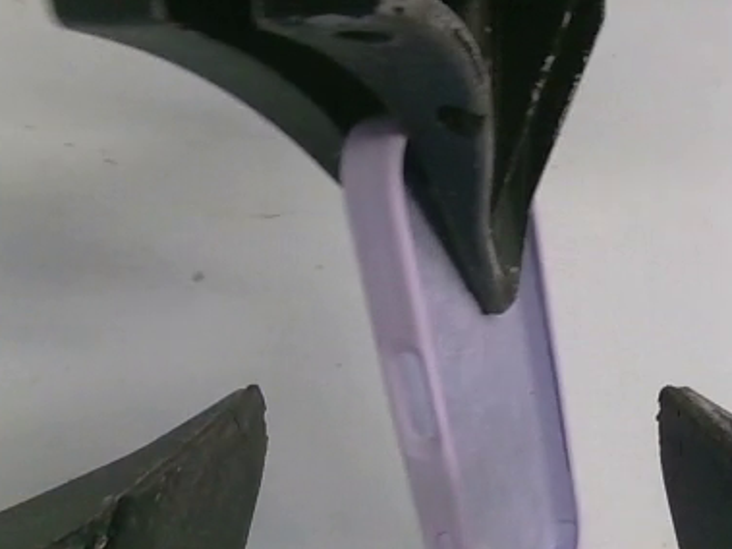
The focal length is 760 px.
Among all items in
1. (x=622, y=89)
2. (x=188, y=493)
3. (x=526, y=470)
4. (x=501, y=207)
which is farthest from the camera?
(x=622, y=89)

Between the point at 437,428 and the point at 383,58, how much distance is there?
0.245ft

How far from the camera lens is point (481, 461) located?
0.555 feet

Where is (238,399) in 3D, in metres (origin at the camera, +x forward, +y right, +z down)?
(0.134, -0.022, 0.022)

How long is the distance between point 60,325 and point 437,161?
20.2 cm

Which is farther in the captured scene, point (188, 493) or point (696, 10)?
point (696, 10)

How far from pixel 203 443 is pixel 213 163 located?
21.8 cm

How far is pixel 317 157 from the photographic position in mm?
159

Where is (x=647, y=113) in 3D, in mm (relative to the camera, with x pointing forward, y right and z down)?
(340, 131, -76)

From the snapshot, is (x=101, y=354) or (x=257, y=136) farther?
(x=257, y=136)

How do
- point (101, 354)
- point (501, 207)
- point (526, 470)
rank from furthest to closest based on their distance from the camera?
point (101, 354)
point (526, 470)
point (501, 207)

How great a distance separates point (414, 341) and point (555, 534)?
0.11 m

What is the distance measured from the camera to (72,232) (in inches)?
11.97

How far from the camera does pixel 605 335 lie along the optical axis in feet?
1.03

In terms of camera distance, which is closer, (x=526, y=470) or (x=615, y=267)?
(x=526, y=470)

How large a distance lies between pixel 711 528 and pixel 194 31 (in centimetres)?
10.6

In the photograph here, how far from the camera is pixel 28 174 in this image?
30.8 centimetres

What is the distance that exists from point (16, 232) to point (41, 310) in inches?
1.23

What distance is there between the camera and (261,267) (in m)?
0.31

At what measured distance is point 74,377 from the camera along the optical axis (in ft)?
0.96

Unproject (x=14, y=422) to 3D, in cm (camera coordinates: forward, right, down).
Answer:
(28.6, -12.4, 5.3)

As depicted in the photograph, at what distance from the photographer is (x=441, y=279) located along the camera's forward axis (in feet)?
0.52

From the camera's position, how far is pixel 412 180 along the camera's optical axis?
0.15 metres
